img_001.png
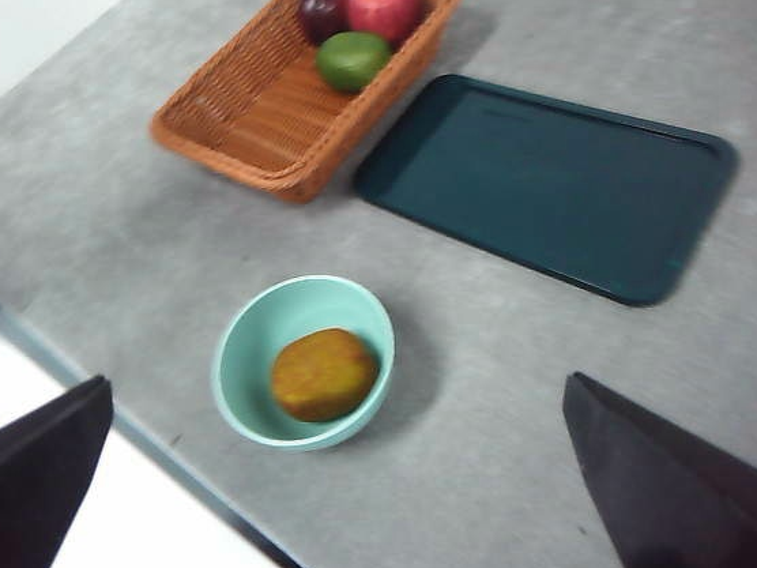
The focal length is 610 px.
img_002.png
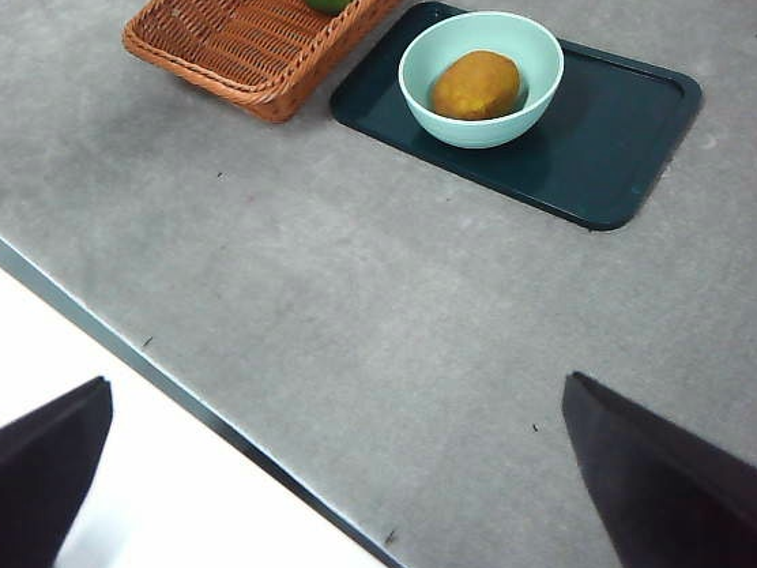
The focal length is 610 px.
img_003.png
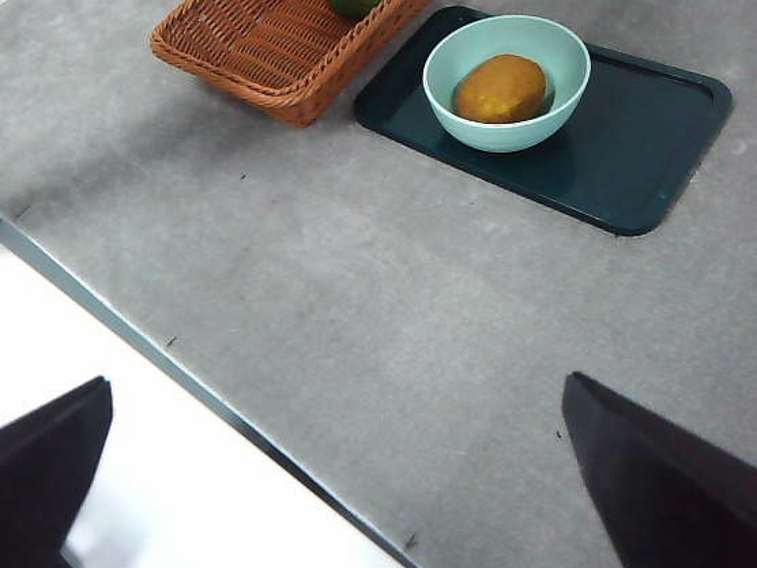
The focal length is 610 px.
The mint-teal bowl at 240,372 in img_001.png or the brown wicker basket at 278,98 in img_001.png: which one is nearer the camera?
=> It's the mint-teal bowl.
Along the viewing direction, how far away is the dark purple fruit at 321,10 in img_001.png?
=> About 59.9 cm from the camera.
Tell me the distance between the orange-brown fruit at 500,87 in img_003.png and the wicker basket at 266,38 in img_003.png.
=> Somewhere around 26.2 cm.
